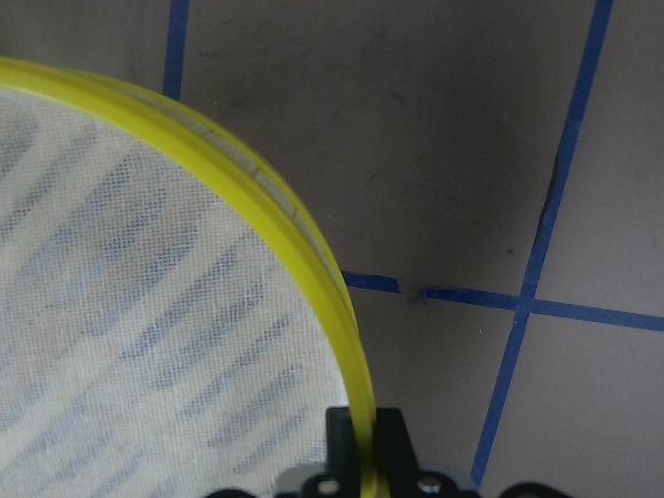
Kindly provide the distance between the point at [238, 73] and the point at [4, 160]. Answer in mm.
168 millimetres.
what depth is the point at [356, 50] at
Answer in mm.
299 millimetres.
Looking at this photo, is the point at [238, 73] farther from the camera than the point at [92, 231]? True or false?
True.
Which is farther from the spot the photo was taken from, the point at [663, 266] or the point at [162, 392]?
The point at [663, 266].
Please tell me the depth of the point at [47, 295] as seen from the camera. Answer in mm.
168 millimetres.
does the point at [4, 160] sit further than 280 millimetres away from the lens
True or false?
False.
